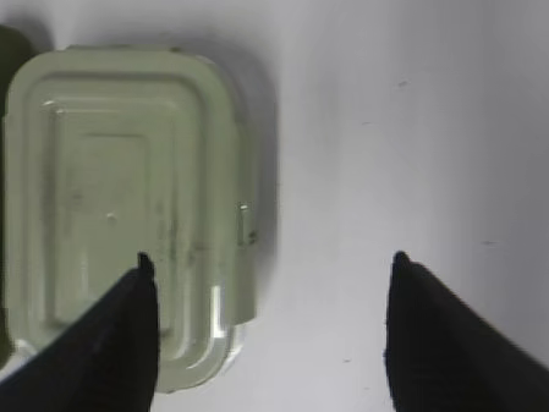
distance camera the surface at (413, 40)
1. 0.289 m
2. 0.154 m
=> 1
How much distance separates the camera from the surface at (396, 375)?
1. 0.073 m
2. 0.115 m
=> 2
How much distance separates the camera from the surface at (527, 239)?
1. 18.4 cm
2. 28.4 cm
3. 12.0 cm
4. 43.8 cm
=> 2
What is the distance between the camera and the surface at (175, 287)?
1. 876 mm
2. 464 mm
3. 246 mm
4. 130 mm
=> 3
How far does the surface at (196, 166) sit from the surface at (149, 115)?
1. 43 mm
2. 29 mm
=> 2
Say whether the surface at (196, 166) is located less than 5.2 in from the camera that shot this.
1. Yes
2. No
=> 2
